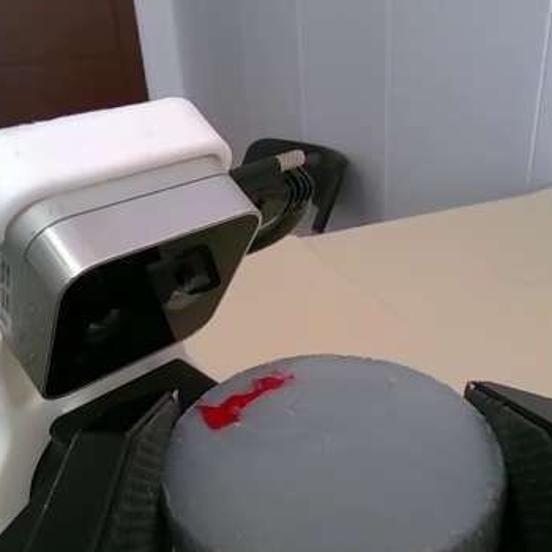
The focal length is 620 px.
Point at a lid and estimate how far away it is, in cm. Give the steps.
Location: (335, 483)
Endpoints: (166, 496), (503, 487)
Size in pixels = sqrt((503 - 166)^2 + (496 - 487)^2) = 337 px
True size ≈ 4.4 cm
Depth = focal length * true size / size in pixels = 620 * 4.4 / 337 = 8.1 cm
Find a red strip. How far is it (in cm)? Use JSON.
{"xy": [226, 414], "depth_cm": 9.5}
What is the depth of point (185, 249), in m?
0.10
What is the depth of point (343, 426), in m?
0.09
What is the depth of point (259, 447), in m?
0.09
